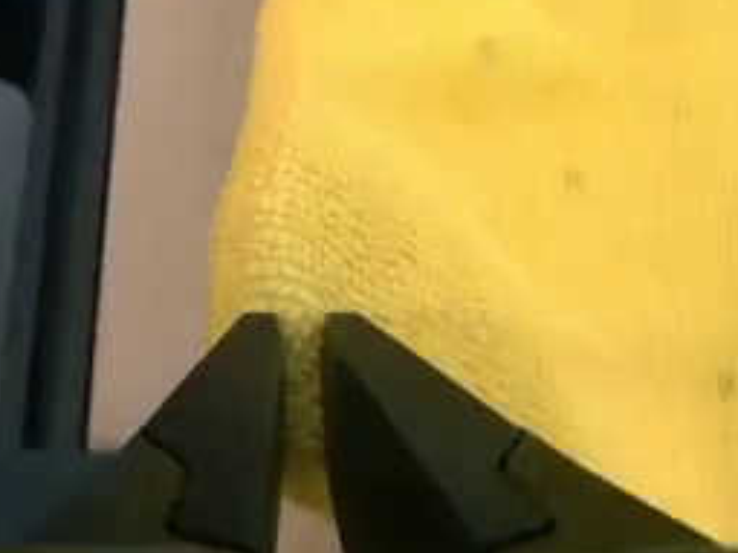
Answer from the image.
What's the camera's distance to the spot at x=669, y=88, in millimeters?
Close to 166 millimeters.
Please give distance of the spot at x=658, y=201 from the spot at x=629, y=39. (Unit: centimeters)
Roughly 3.0 centimeters.
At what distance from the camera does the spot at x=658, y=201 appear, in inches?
Roughly 6.3 inches.
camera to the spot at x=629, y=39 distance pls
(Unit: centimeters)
Estimated at 16.9 centimeters.
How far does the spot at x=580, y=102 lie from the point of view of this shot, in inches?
Close to 6.4 inches.
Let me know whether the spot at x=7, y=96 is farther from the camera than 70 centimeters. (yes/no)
Yes.
